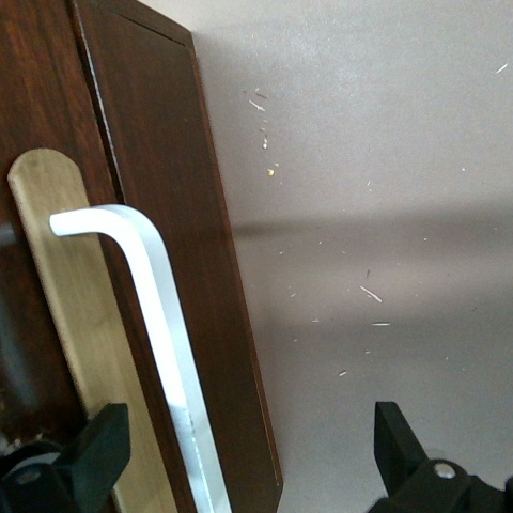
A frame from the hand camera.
the handle near column 123, row 223 in-plane fingertip correction = left: 37 millimeters and up: 77 millimeters
